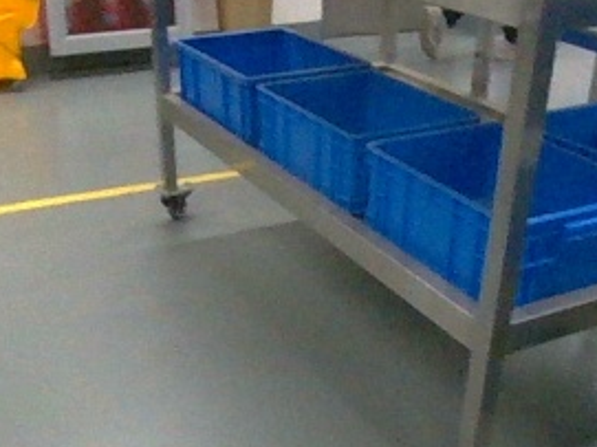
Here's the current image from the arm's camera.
The 3D distance between the point at (x=496, y=326) and the point at (x=294, y=186) comes to 0.68 metres.
Looking through the camera, the point at (x=496, y=326) is about 1.36 metres away.
The distance from the camera to the point at (x=538, y=313) is 1.41 metres.
Measured point to point, the point at (x=329, y=234) and the point at (x=168, y=146) are 0.98 metres apart.
The point at (x=190, y=71) appears at a camera distance of 2.39 metres.
The point at (x=512, y=260) sits 1.32 metres from the camera.
